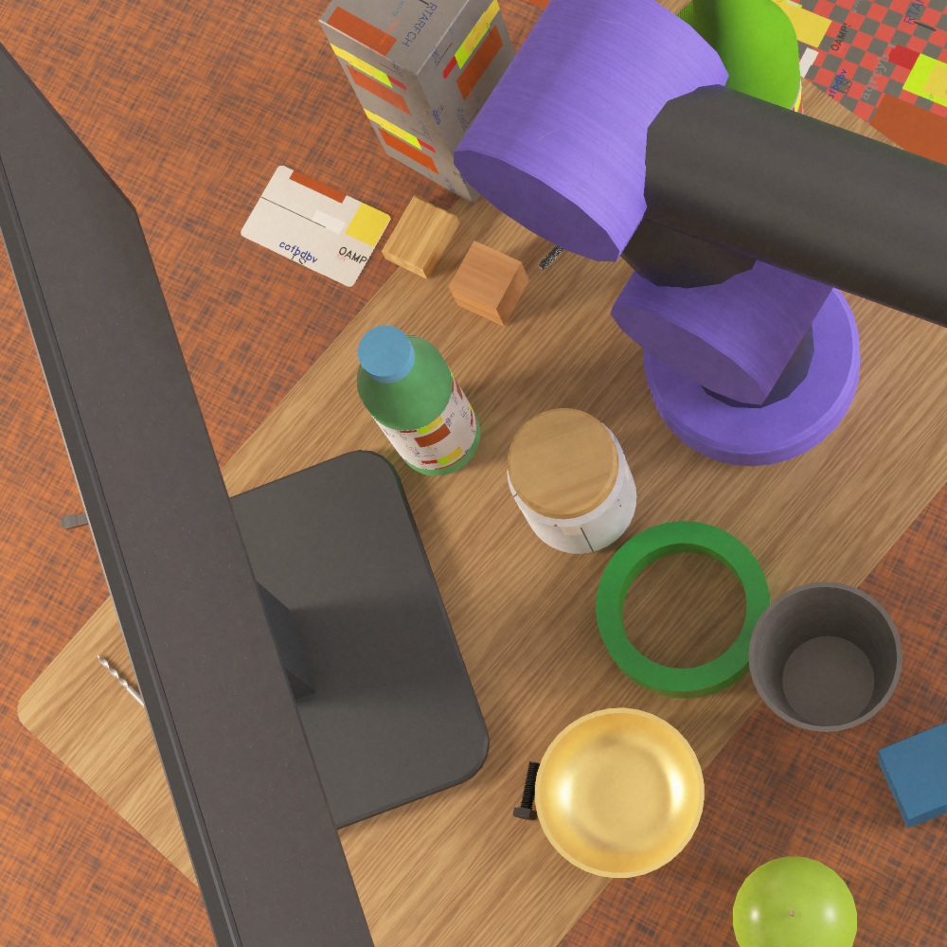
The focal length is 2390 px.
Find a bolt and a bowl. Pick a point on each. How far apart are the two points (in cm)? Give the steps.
Bolt: at (528, 795), depth ≈ 141.9 cm
Bowl: at (619, 793), depth ≈ 141.5 cm
Difference across the image ≈ 5.4 cm
Depth difference = 141.9 - 141.5 = 0.4 cm
Total distance = √(difference across the image² + depth difference²) = √(5.4² + 0.4²) = 5.4 cm
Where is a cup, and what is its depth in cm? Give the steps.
Pixel: (825, 656)
Edges: (772, 710), (878, 604)
Size in pixels = √((878 - 772)² + (710 - 604)²) = 150 px
Actual size ≈ 8.4 cm
Distance = focal length × actual size / size in pixels = 2390 × 8.4 / 150 = 133.8 cm
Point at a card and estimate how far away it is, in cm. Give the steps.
Pixel: (315, 225)
Edges: (259, 198), (371, 252)
Size in pixels = √((371 - 259)² + (252 - 198)²) = 124 px
Actual size ≈ 8.5 cm
Distance = focal length × actual size / size in pixels = 2390 × 8.5 / 124 = 163.8 cm
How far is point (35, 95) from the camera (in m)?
1.231
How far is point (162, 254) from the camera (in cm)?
156.0
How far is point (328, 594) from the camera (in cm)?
147.1
